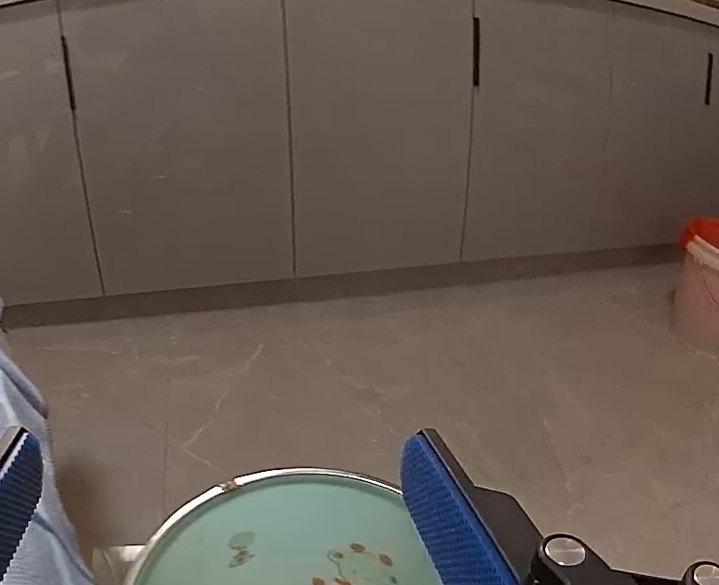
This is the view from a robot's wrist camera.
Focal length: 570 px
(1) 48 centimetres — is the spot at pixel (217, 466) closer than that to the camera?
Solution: no
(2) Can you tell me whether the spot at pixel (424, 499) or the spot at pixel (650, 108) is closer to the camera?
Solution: the spot at pixel (424, 499)
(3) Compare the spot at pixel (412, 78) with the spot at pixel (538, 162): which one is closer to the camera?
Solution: the spot at pixel (412, 78)
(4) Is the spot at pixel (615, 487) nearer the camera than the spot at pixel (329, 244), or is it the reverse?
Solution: the spot at pixel (615, 487)
